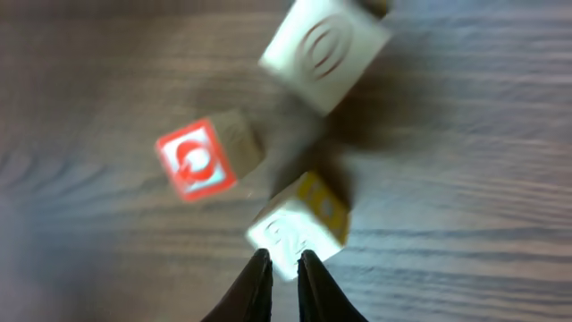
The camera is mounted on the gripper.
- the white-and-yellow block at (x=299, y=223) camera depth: 0.113 m
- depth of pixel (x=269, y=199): 0.150 m
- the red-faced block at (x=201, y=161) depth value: 0.119 m
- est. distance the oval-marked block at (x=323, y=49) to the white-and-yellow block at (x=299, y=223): 0.063 m
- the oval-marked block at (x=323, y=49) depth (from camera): 0.091 m
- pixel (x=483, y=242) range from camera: 0.124 m
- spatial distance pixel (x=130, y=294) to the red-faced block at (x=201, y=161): 0.158 m
